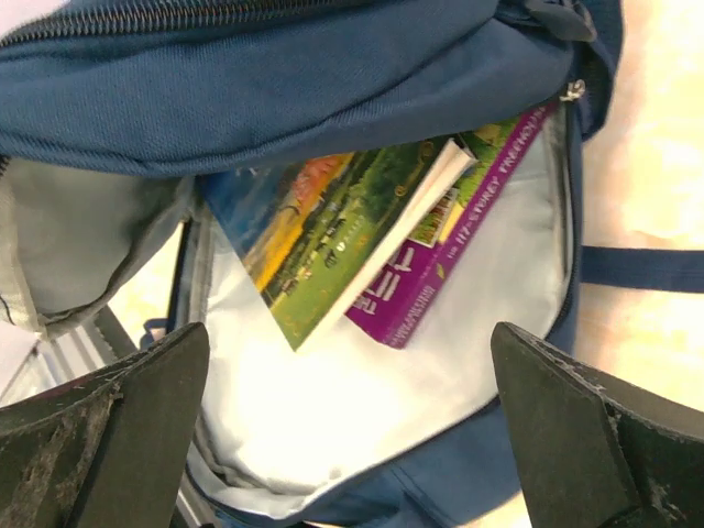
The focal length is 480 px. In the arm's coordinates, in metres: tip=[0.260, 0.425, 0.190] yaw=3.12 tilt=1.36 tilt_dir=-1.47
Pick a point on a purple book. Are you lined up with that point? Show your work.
Purple book: at (446, 259)
Where the gripper would land if lowered straight down: (497, 409)
Error right in the image ≈ -0.012 m
Error up in the image ≈ 0.086 m
Image right, in the arm's axes = (cos(yaw), sin(yaw)) = (cos(3.12), sin(3.12)) = (-1.000, 0.022)
Image up, in the arm's axes = (-sin(yaw), cos(yaw)) = (-0.022, -1.000)
Move = error right × image right + error up × image up = -0.012 × (-1.000, 0.022) + 0.086 × (-0.022, -1.000) = (0.010, -0.086) m
Goal = tip + move = (0.260, 0.425) + (0.010, -0.086) = (0.270, 0.339) m
Length of the move = √(0.010² + (-0.086)²) = 0.087 m
Lined up (within 0.02 m)? 0.087 ≥ 0.02, so no
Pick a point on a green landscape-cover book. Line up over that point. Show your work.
Green landscape-cover book: at (330, 235)
Where the gripper would land if lowered straight down: (497, 409)
Error right in the image ≈ -0.063 m
Error up in the image ≈ 0.092 m
Image right, in the arm's axes = (cos(yaw), sin(yaw)) = (cos(3.12), sin(3.12)) = (-1.000, 0.022)
Image up, in the arm's axes = (-sin(yaw), cos(yaw)) = (-0.022, -1.000)
Move = error right × image right + error up × image up = -0.063 × (-1.000, 0.022) + 0.092 × (-0.022, -1.000) = (0.061, -0.093) m
Goal = tip + move = (0.260, 0.425) + (0.061, -0.093) = (0.321, 0.332) m
Length of the move = √(0.061² + (-0.093)²) = 0.111 m
Already lined up (within 0.02 m)? 0.111 ≥ 0.02, so no
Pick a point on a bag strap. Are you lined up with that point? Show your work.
Bag strap: at (699, 268)
Where the gripper would land if lowered straight down: (497, 409)
Error right in the image ≈ 0.117 m
Error up in the image ≈ 0.065 m
Image right, in the arm's axes = (cos(yaw), sin(yaw)) = (cos(3.12), sin(3.12)) = (-1.000, 0.022)
Image up, in the arm's axes = (-sin(yaw), cos(yaw)) = (-0.022, -1.000)
Move = error right × image right + error up × image up = 0.117 × (-1.000, 0.022) + 0.065 × (-0.022, -1.000) = (-0.118, -0.062) m
Goal = tip + move = (0.260, 0.425) + (-0.118, -0.062) = (0.142, 0.363) m
Length of the move = √((-0.118)² + (-0.062)²) = 0.133 m
Lined up (within 0.02 m)? 0.133 ≥ 0.02, so no
